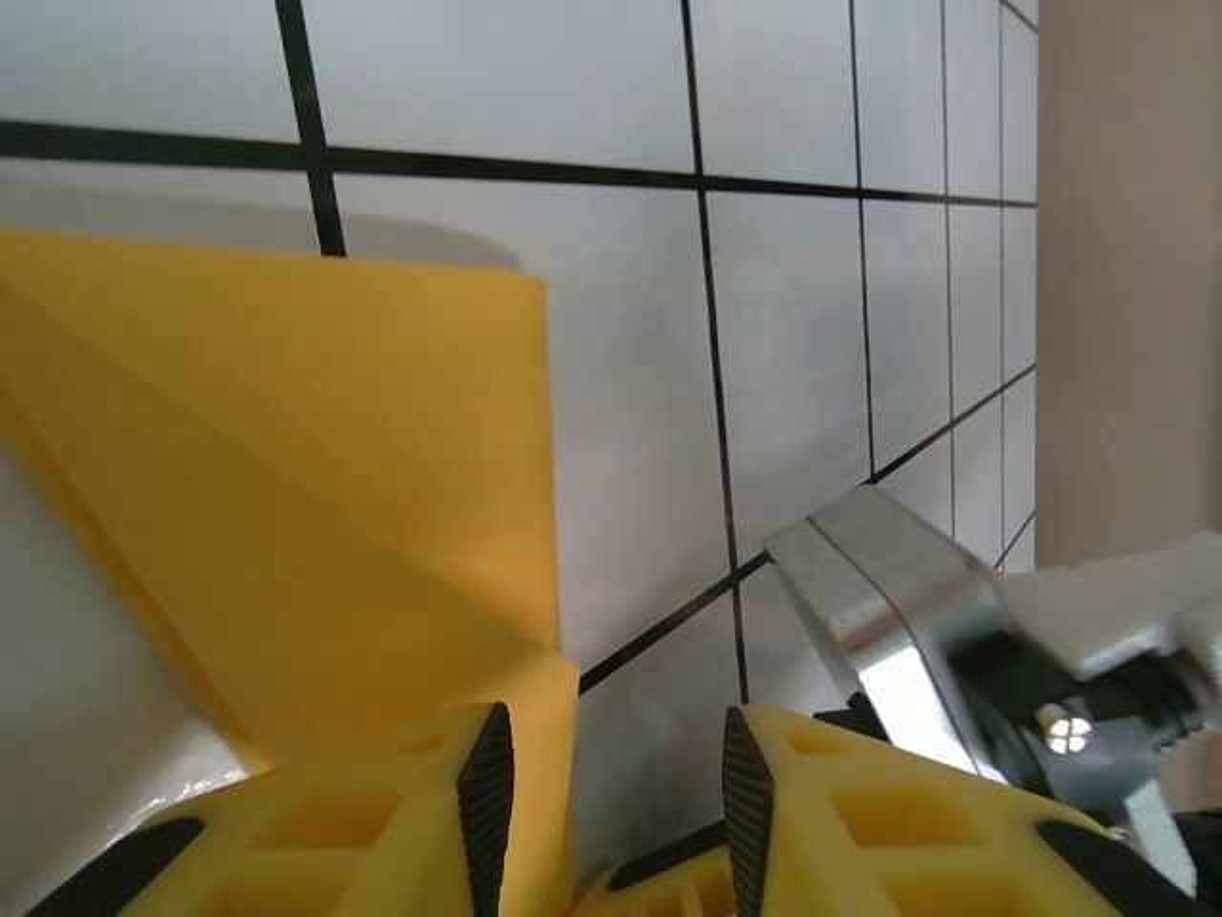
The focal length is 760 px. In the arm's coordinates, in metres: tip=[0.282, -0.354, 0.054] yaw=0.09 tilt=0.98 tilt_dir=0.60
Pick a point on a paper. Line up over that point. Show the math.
Paper: pixel (285, 459)
Where the gripper would land: (414, 674)
Gap right in the image ≈ -0.021 m
Gap up in the image ≈ 0.035 m
Image right, in the arm's axes = (cos(yaw), sin(yaw)) = (cos(0.09), sin(0.09)) = (0.996, 0.090)
Image up, in the arm's axes = (-sin(yaw), cos(yaw)) = (-0.090, 0.996)
Move = gap right · image right + gap up · image up = -0.021 · (0.996, 0.090) + 0.035 · (-0.090, 0.996) = (-0.024, 0.033) m
Target = tip + move = (0.282, -0.354) + (-0.024, 0.033) = (0.258, -0.321) m
Length of the move = √((-0.024)² + 0.033²) = 0.041 m
Lined up before the move (within 0.02 m)? 0.041 ≥ 0.02, so no
